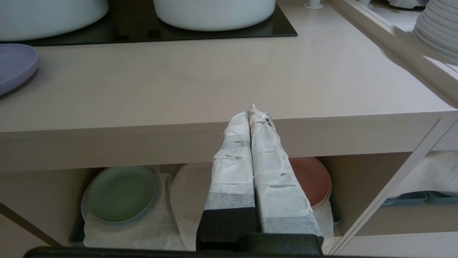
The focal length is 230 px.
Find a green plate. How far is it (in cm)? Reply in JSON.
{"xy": [123, 188], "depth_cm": 71.3}
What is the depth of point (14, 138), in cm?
30.6
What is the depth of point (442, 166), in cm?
59.0
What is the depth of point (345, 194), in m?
0.610
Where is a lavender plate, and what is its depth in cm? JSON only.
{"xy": [18, 54], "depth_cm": 42.0}
